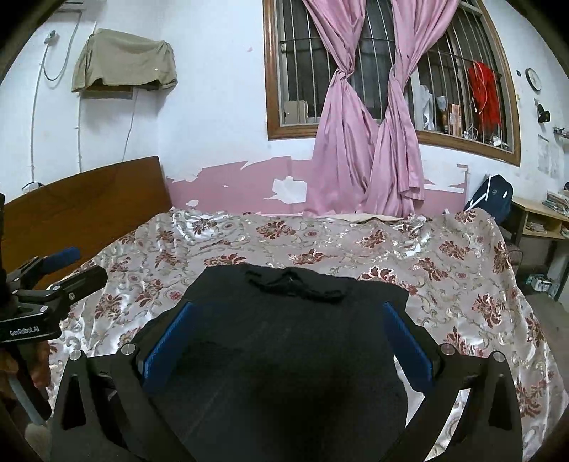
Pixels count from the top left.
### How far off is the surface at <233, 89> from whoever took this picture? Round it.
That's 114 cm.

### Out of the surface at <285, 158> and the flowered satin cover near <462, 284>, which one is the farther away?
The surface at <285, 158>.

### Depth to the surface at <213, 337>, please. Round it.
That's 37 cm.

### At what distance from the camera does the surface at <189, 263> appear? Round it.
About 69 cm from the camera.

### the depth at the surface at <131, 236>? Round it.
Maybe 108 cm.

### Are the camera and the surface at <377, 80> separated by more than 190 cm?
No

